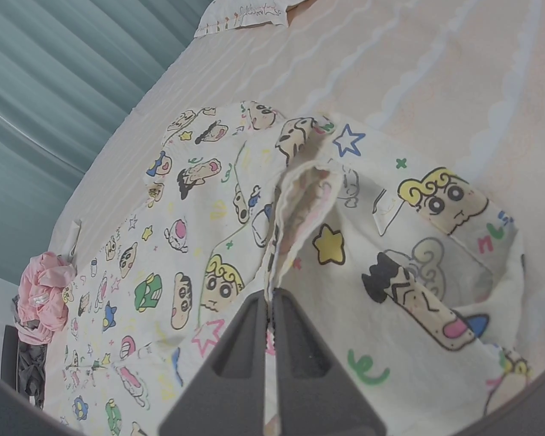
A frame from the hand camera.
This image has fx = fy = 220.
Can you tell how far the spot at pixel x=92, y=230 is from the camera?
Around 18.4 in
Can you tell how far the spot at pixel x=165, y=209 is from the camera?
Around 10.5 in
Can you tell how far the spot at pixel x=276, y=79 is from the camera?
Around 9.9 in
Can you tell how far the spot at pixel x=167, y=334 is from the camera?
Around 7.2 in
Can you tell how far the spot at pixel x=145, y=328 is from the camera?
Around 8.1 in
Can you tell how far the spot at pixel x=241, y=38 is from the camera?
Around 16.3 in
